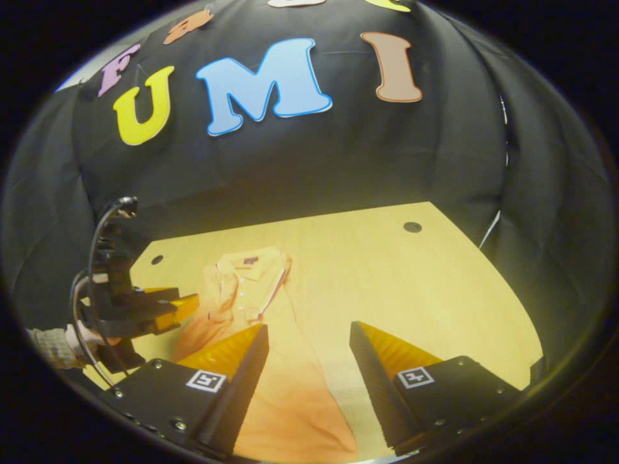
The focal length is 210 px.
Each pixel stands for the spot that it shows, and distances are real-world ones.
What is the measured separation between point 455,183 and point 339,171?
1.282 feet

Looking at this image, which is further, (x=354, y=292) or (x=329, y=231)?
(x=329, y=231)

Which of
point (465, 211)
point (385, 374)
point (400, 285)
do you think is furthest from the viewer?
point (465, 211)

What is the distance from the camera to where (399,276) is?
0.385 meters

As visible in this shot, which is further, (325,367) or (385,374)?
(325,367)

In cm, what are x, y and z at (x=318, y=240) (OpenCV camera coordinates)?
(2.5, 2.6, 54.8)

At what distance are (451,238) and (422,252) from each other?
114 mm

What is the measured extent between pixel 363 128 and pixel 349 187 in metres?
0.212

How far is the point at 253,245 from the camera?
1.897ft

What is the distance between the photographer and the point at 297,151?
21.60 inches

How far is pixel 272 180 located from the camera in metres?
0.600

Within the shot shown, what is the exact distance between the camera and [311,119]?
49.2cm

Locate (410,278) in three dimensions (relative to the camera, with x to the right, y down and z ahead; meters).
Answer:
(0.205, 0.105, 0.373)

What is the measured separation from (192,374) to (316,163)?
597 millimetres

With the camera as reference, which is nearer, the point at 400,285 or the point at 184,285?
the point at 400,285

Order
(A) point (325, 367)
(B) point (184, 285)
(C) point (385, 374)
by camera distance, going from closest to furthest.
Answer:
1. (C) point (385, 374)
2. (A) point (325, 367)
3. (B) point (184, 285)

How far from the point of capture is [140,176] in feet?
1.843

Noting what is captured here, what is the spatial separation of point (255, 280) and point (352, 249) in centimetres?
24.3

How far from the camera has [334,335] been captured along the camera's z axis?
0.967ft

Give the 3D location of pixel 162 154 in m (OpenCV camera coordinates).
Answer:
(-0.501, -0.307, 0.527)

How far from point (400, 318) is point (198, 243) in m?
0.650

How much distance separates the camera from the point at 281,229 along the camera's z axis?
2.079ft

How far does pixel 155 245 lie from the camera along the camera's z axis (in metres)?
0.674
